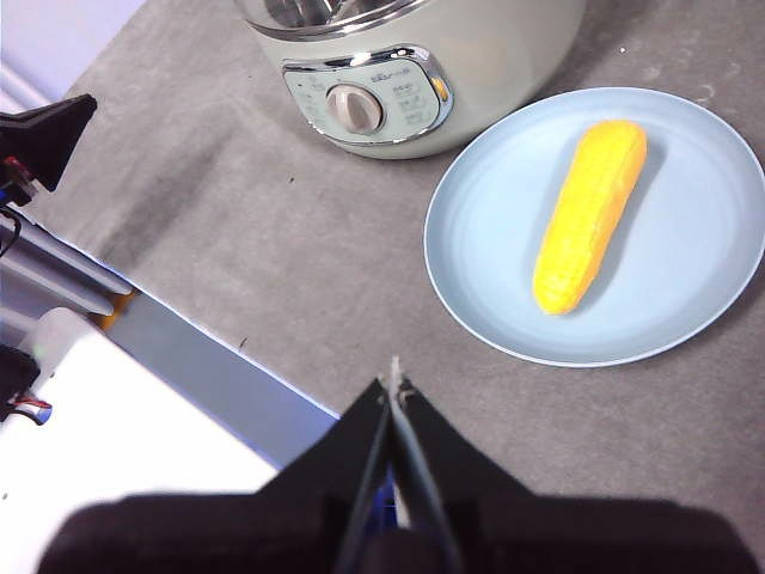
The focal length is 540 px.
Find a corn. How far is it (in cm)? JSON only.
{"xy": [610, 158], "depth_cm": 32.3}
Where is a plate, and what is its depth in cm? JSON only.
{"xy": [684, 254], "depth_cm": 31.5}
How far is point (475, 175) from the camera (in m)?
0.391
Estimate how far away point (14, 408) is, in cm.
46.8
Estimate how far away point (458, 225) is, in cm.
38.2
